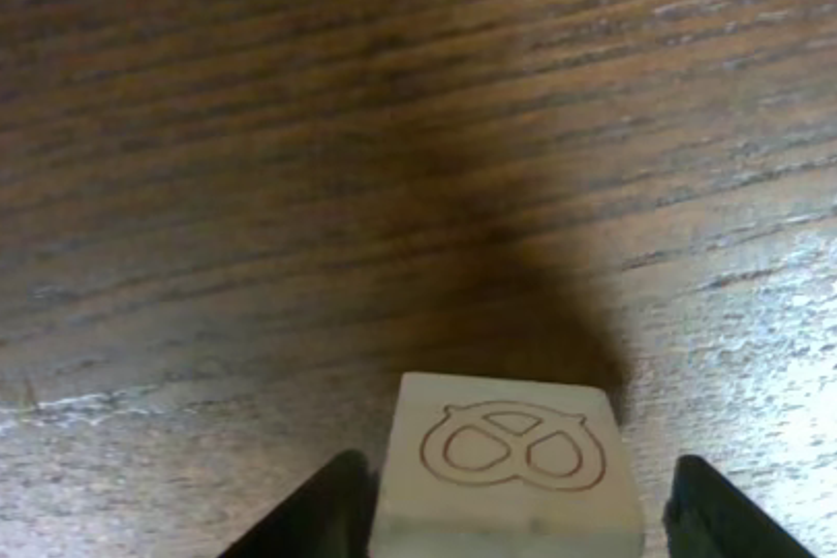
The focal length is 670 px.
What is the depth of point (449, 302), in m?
0.097
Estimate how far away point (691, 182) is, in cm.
9.2
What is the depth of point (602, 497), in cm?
7.5
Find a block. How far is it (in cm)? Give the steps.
Location: (507, 534)
Edges: (379, 494), (637, 494)
Apparent size = 637 − 379 = 258 px
True size ≈ 2.9 cm
Distance from the camera = focal length × true size ÷ apparent size = 670 × 2.9 ÷ 258 = 7.5 cm
